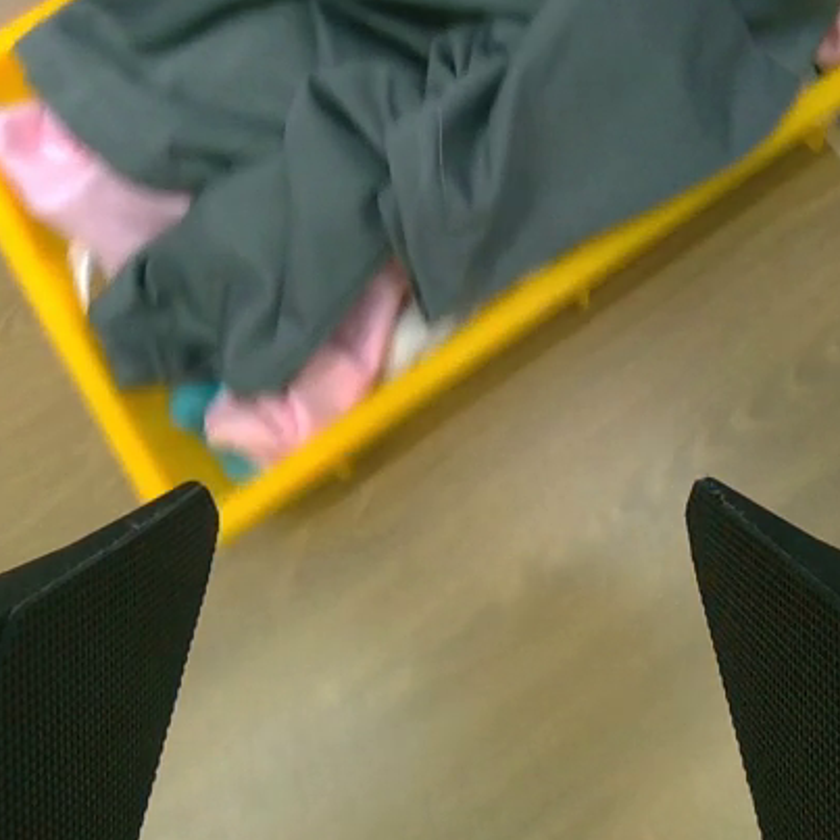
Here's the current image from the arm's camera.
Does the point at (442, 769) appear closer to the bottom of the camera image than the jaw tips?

yes

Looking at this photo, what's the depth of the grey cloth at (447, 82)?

roughly 10.7 inches

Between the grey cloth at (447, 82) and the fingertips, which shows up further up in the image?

the grey cloth at (447, 82)

